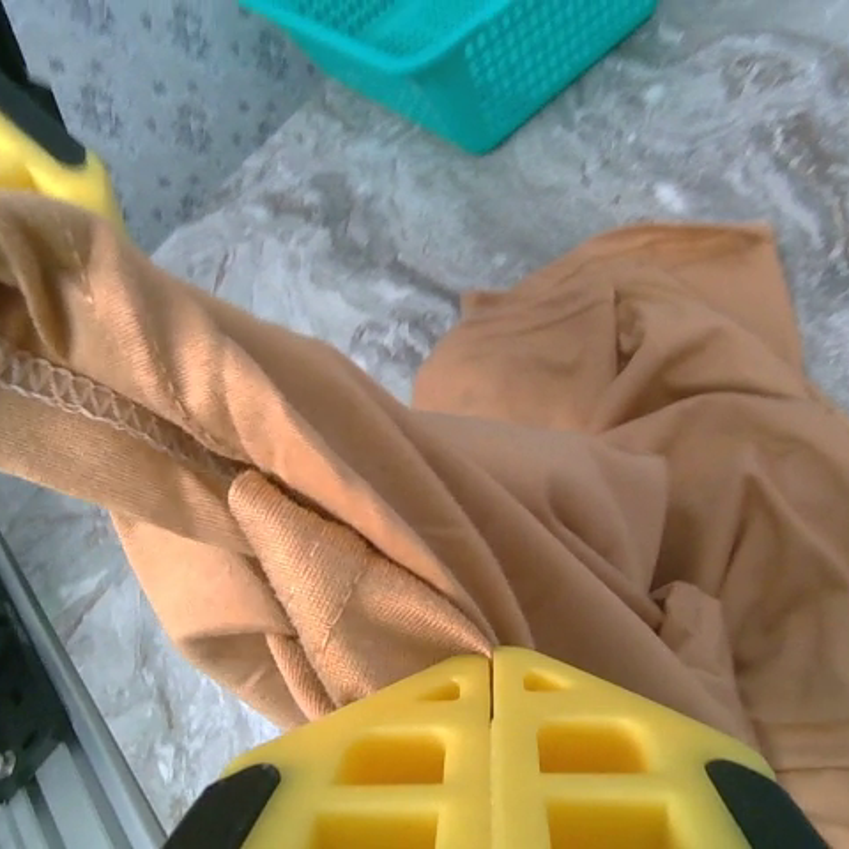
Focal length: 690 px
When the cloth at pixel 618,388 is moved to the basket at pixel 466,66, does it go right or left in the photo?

left

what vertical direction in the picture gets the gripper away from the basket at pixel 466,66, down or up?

down

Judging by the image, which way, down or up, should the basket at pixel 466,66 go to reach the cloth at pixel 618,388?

down

